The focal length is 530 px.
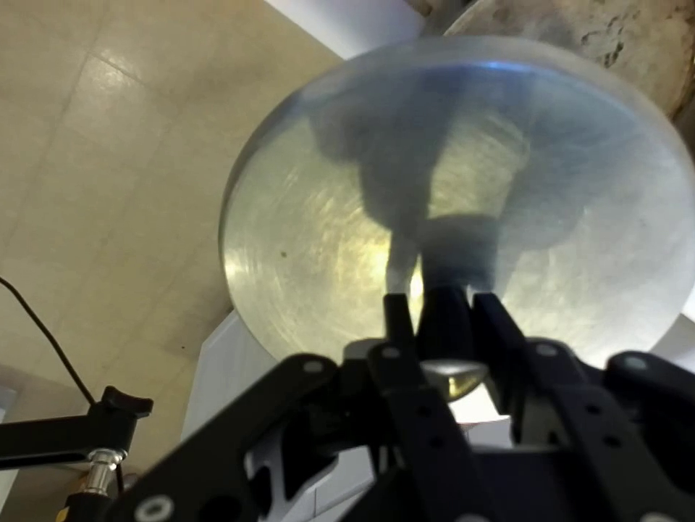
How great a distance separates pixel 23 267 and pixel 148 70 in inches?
30.38

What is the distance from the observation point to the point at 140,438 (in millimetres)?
2220

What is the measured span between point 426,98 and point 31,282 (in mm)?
1757

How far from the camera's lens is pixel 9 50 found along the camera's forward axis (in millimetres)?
1139

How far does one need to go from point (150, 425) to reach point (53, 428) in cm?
198.1

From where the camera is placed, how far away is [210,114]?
1235mm

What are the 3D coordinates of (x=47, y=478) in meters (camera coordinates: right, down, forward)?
(-1.358, 0.986, 2.402)

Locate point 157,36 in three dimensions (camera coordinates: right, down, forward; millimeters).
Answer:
(-398, -470, 1118)

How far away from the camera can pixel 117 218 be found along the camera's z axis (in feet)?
4.720

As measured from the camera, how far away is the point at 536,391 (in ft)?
0.365

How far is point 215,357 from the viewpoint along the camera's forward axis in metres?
1.516

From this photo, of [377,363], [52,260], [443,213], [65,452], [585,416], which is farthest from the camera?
[52,260]

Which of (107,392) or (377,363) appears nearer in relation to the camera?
(377,363)

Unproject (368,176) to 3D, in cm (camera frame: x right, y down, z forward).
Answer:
(0.6, -2.2, 14.1)

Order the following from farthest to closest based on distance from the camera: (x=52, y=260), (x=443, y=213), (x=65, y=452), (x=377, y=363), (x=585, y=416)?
(x=52, y=260)
(x=65, y=452)
(x=443, y=213)
(x=377, y=363)
(x=585, y=416)

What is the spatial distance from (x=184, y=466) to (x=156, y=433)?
233.9cm

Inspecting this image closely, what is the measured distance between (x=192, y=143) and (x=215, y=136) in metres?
0.060

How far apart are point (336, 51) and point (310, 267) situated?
131 mm

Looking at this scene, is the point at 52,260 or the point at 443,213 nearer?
the point at 443,213

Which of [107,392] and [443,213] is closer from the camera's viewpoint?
[443,213]

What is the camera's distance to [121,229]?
1.462 m

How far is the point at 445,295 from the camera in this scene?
0.155m

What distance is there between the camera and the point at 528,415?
0.380ft
